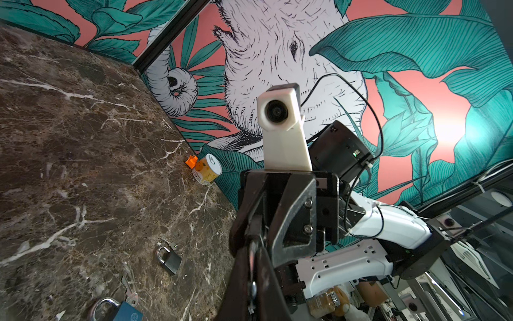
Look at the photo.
Prompt: Drag the dark padlock near (169, 258) horizontally toward the nearest side edge of the frame. Which of its sides is at the back, right or left?
A. right
B. left
Response: A.

Prompt: Pulled directly away from the camera, would the thin metal key near (252, 289) lead the way ahead of the dark padlock near (169, 258)?
A. no
B. yes
Response: A.

Prompt: If the arm adds an item to the right end of the row formed by the thin metal key near (252, 289) and the dark padlock near (169, 258), which one does it go next to, the dark padlock near (169, 258) or the thin metal key near (252, 289)?
A. the dark padlock
B. the thin metal key
Response: B.

